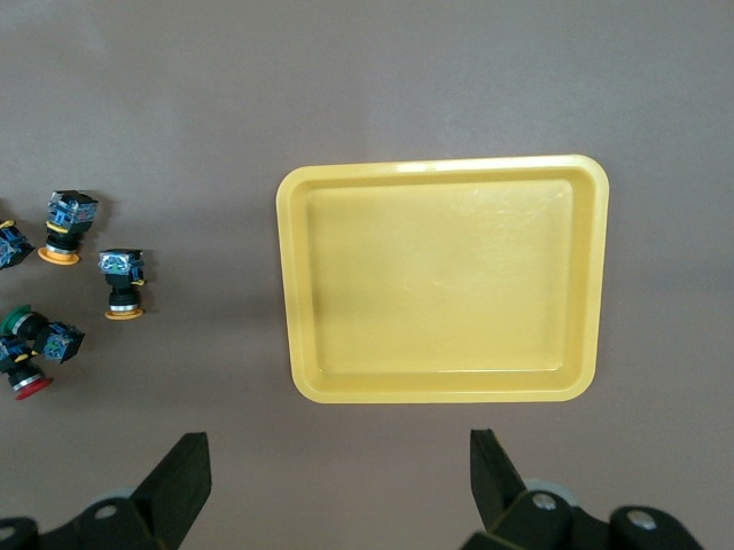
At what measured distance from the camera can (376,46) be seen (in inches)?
17.42

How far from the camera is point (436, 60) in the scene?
44.1 cm

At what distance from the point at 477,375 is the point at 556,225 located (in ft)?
0.62

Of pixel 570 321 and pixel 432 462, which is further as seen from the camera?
pixel 432 462

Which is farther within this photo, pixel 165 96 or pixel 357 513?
pixel 357 513

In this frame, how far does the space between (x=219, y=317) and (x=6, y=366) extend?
0.854 feet

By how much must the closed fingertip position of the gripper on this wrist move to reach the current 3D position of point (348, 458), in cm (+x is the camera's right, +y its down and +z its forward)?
(-1.6, 16.8, 38.9)

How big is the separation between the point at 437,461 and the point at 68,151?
561 mm

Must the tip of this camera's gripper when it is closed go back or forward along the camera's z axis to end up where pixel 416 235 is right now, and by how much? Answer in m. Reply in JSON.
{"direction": "forward", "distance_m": 0.319}

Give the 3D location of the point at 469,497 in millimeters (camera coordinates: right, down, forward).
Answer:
(125, 277, 552)

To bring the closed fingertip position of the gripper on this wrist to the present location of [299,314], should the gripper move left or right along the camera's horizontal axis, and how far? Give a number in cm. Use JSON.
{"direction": "left", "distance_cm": 6.6}

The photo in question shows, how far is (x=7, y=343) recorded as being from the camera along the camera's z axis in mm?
517

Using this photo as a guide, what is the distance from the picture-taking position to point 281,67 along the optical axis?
45.4cm

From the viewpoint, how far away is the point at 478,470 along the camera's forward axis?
13.7 centimetres

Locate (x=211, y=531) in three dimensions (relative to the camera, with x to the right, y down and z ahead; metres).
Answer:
(-0.214, 0.344, 0.595)

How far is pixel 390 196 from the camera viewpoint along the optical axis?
0.48 meters

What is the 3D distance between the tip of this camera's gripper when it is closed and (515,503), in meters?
0.07

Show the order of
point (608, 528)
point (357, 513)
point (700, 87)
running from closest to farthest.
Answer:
point (608, 528)
point (700, 87)
point (357, 513)

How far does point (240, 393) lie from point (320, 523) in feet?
0.68

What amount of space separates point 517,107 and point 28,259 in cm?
58.3

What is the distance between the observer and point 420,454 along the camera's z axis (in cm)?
54.3

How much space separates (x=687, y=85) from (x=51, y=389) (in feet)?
2.63

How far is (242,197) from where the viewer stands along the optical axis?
0.49 meters

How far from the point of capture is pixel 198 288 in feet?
1.70

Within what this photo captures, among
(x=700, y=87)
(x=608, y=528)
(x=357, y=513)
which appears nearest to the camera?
(x=608, y=528)

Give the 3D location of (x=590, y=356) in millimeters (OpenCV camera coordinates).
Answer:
(236, 86, 473)
